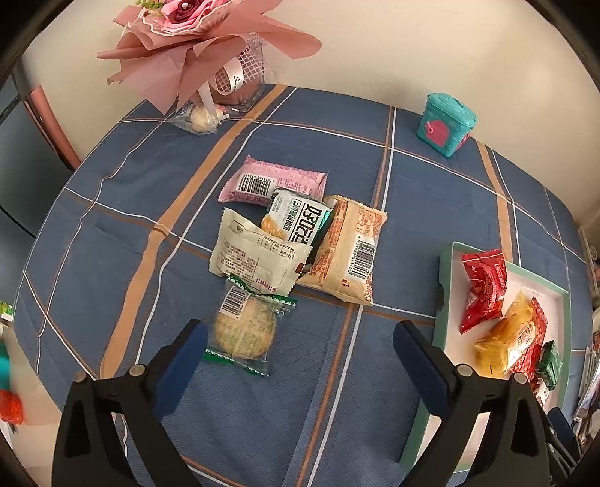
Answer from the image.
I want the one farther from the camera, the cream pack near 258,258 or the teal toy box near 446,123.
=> The teal toy box.
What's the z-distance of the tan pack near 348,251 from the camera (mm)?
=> About 184 mm.
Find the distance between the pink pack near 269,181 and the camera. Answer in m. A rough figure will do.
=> About 0.22 m.
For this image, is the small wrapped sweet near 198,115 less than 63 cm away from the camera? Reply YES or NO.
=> YES.
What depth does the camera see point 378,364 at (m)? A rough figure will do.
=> About 0.18 m.
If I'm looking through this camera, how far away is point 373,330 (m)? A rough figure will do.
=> About 0.19 m.
